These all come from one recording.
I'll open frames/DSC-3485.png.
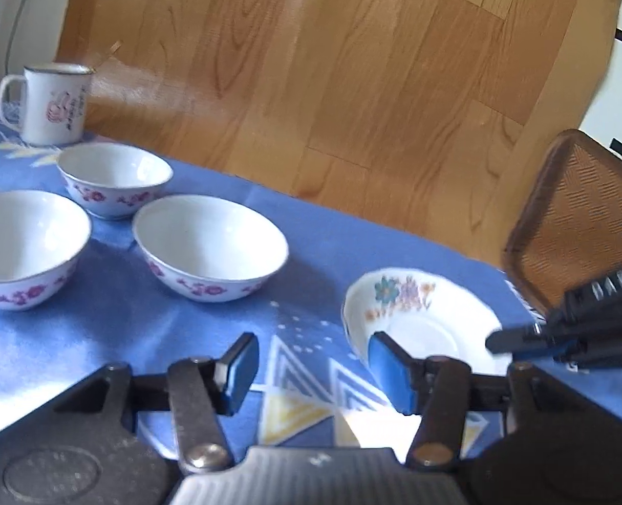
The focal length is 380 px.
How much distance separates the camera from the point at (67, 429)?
6.0 centimeters
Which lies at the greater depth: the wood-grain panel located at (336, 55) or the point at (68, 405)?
the wood-grain panel located at (336, 55)
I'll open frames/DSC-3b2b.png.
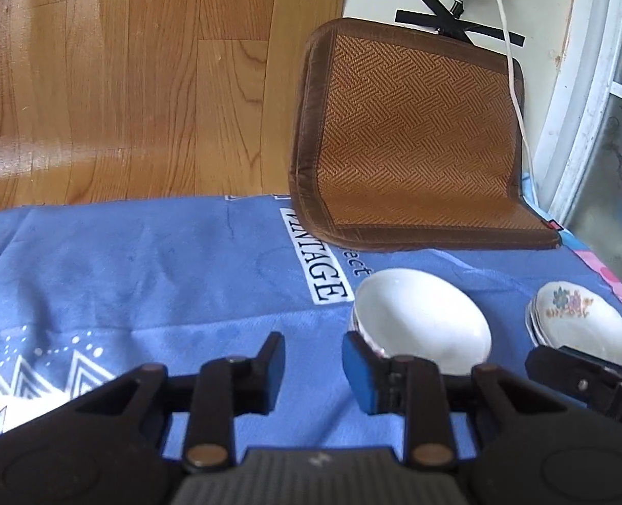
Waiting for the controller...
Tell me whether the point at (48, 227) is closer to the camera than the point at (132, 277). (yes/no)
no
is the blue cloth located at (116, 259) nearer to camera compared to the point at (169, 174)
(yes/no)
yes
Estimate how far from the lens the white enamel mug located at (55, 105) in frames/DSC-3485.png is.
31.5 centimeters
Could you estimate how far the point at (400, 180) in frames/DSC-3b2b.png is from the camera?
52.2 centimeters
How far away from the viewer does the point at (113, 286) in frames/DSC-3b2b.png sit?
29.2 centimeters
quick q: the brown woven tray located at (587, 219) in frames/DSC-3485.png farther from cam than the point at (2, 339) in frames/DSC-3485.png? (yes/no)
yes
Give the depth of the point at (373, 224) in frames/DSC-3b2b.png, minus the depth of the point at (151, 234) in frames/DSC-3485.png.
19.7 centimeters
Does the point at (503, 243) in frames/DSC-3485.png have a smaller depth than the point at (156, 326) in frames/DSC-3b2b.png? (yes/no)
no
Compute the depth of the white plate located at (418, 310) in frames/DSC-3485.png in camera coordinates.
26.4 centimeters
